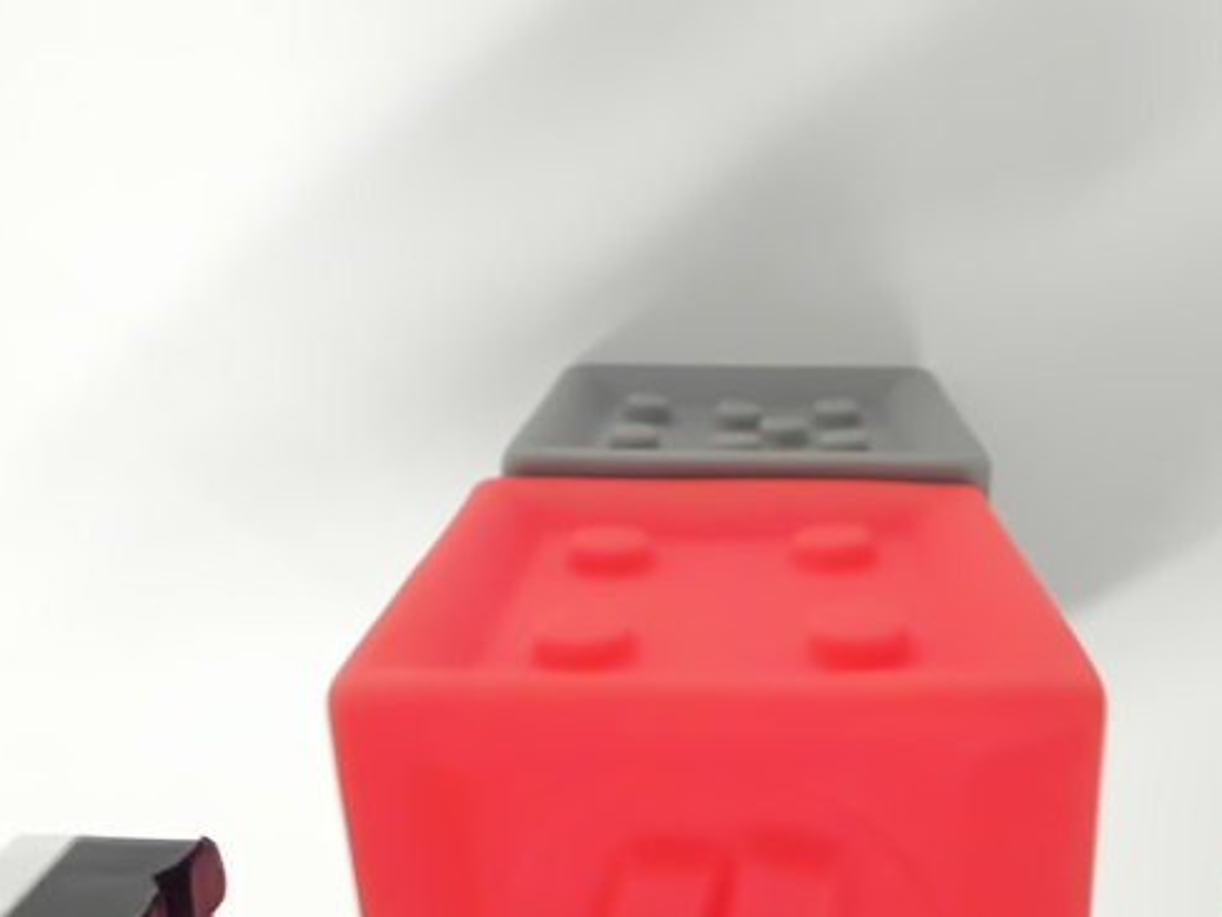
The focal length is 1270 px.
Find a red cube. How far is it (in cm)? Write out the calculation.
Location: (722, 765)
Edges: (346, 810), (1093, 810)
Size in the image = 1093 - 346 = 747 px
True size ≈ 5.2 cm
Depth = focal length * true size / size in the image = 1270 * 5.2 / 747 = 8.8 cm
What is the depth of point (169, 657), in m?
0.203
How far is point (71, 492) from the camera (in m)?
0.195
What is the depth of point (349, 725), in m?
0.087
